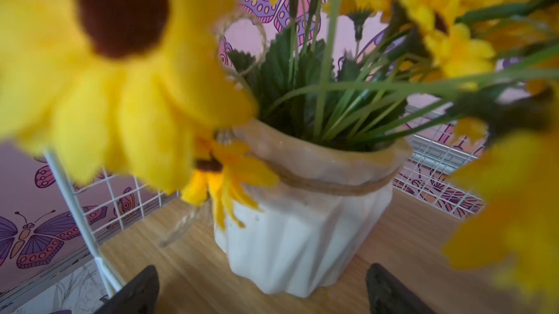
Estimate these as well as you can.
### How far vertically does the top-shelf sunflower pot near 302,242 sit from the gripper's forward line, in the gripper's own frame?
2.4 cm up

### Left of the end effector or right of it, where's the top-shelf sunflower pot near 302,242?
Right

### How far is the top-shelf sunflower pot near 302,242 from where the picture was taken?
8.2 cm

